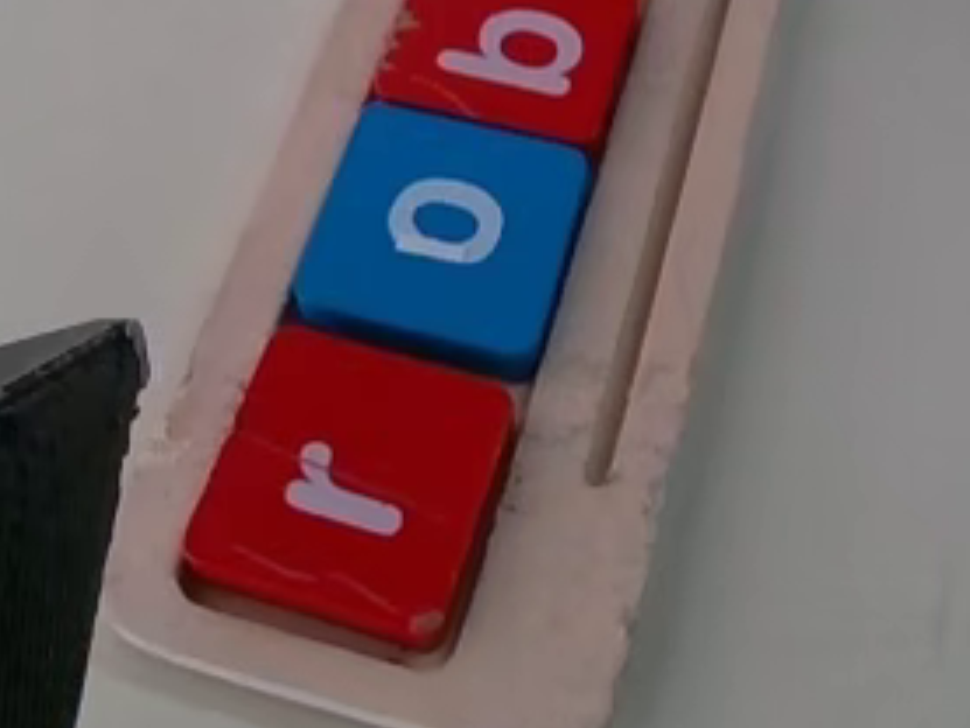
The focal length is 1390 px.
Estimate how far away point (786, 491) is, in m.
0.166
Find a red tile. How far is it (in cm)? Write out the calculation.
Pixel: (348, 498)
Edge pixels: (308, 613), (395, 354)
Size in pixels = sqrt((395 - 308)^2 + (613 - 354)^2) = 273 px
Physical size: about 3.1 cm
Depth = focal length * physical size / size in pixels = 1390 * 3.1 / 273 = 15.8 cm
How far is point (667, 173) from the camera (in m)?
0.182
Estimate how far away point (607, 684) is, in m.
0.150
